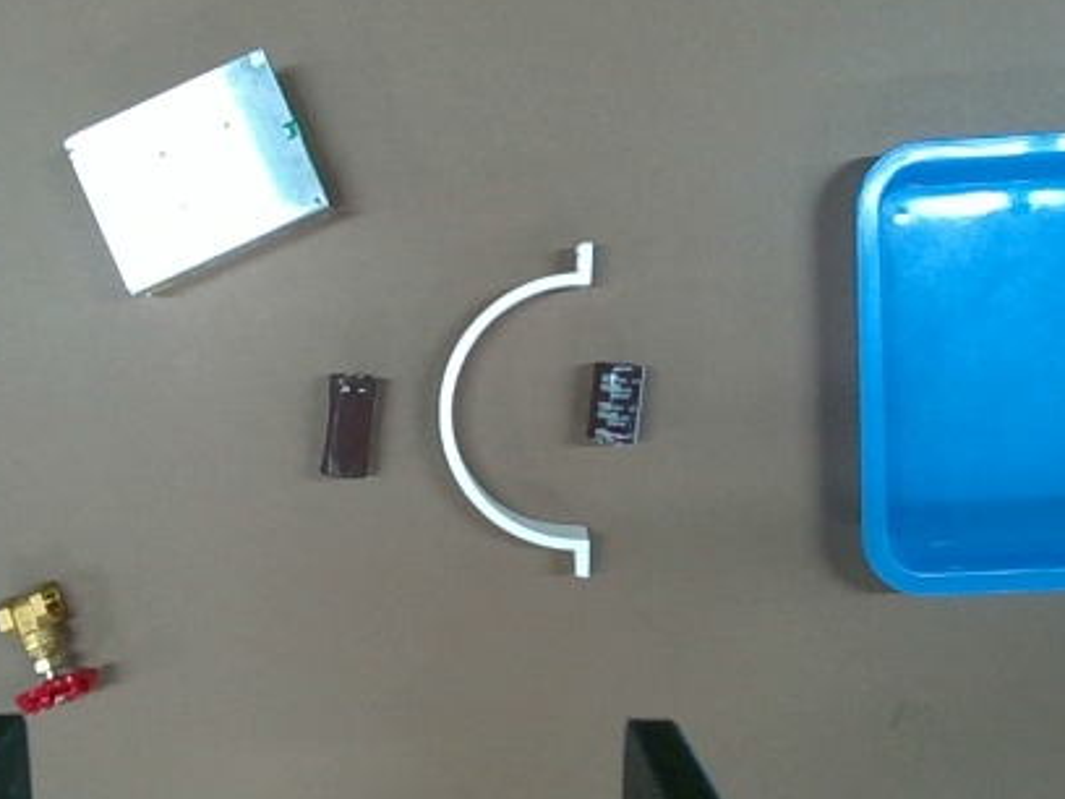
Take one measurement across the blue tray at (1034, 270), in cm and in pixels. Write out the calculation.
Real span ≈ 25.9 cm
Edge pixels: (1035, 137), (1043, 589)
Span in pixels = sqrt((1043 - 1035)^2 + (589 - 137)^2) = 452 px
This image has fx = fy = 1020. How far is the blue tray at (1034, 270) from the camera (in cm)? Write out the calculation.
Distance from the camera = focal length * real span / span in pixels = 1020 * 25.9 / 452 = 58.4 cm
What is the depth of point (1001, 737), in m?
0.626
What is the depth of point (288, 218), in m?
0.588
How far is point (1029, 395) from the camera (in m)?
0.606
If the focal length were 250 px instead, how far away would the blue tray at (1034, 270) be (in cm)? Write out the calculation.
Distance from the camera = focal length * real span / span in pixels = 250 * 25.9 / 452 = 14.3 cm
